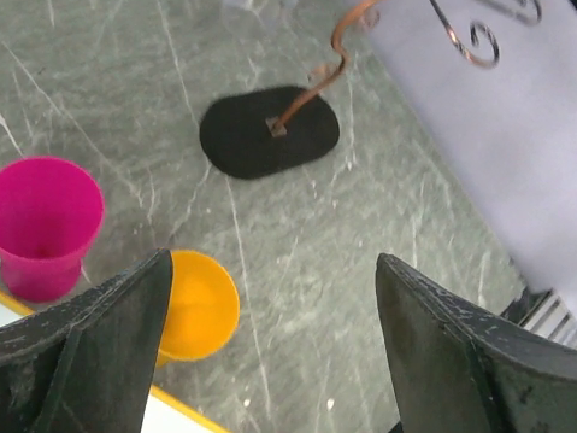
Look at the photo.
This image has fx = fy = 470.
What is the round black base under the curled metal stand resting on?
The black base is an elongated oval rather than round, and it rests on a grey marble-patterned surface.
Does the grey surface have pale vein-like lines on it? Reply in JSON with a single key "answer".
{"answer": "yes"}
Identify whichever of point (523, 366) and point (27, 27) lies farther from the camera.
point (27, 27)
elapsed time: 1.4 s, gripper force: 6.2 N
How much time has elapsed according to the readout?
The elapsed time is 1.4 s.
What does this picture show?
A pink cup and a yellow-orange cup sit near a copper-coloured curled metal stand with a black base on a grey veined surface, with two dark gripper fingers in the foreground.
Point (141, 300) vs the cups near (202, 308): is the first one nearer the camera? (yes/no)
yes
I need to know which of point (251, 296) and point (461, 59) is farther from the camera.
point (461, 59)
